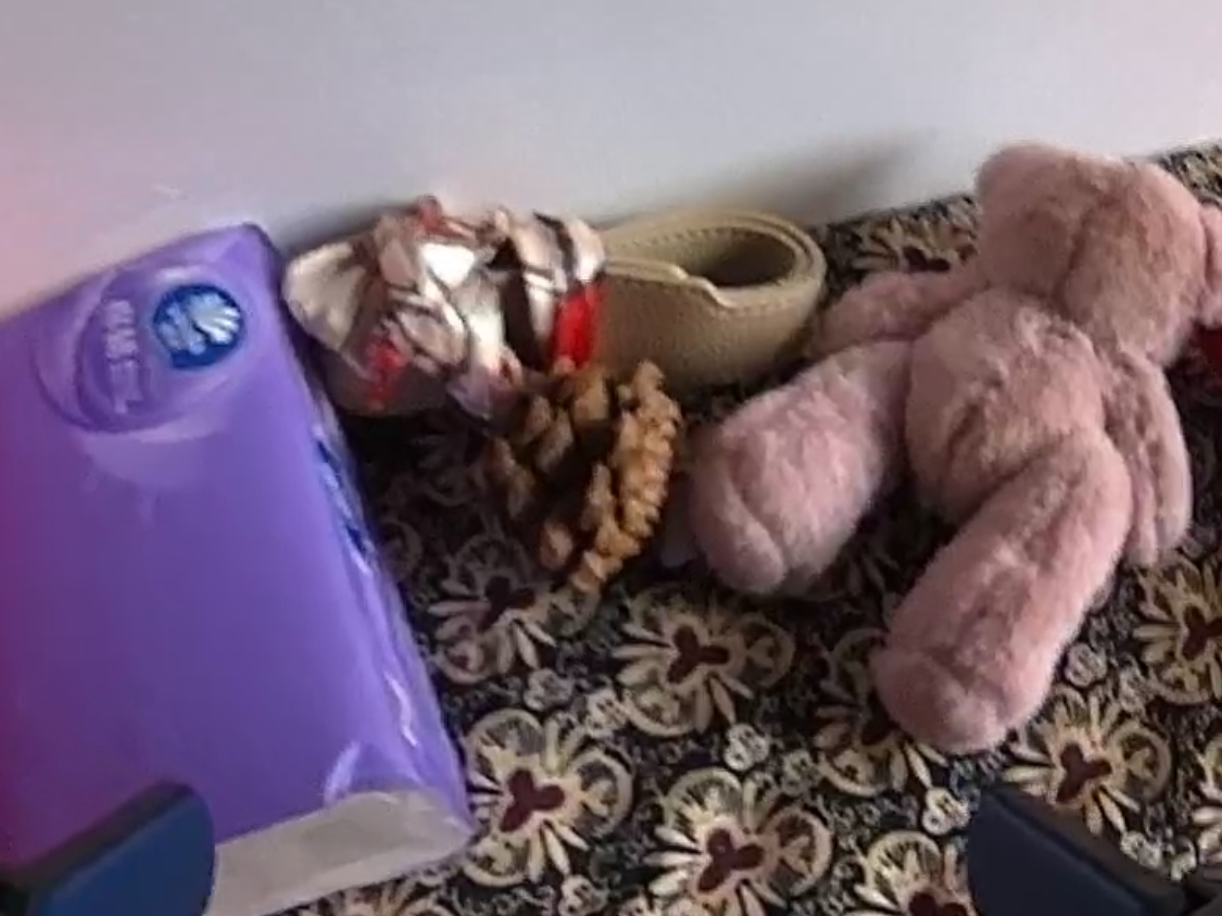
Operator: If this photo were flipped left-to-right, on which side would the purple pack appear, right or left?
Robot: right
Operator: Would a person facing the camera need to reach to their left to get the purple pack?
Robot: no
